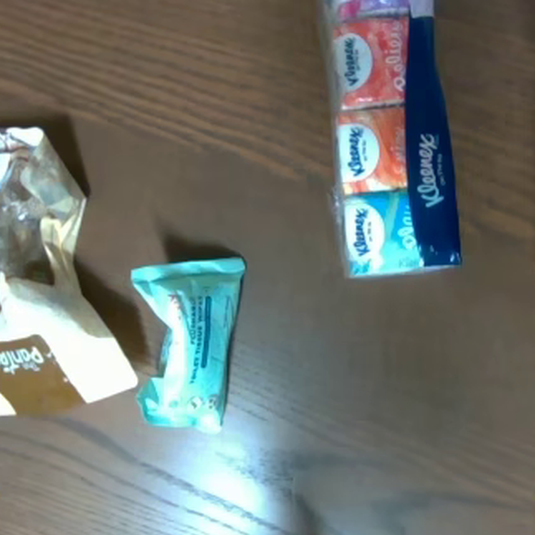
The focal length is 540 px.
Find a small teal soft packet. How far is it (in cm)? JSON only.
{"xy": [191, 289], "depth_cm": 36.9}
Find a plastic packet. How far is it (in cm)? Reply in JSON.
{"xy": [393, 192], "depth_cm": 34.0}
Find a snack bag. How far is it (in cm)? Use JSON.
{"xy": [38, 358], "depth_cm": 38.2}
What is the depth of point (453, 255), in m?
0.34
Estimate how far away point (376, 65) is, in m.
0.34
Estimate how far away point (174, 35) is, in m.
0.41
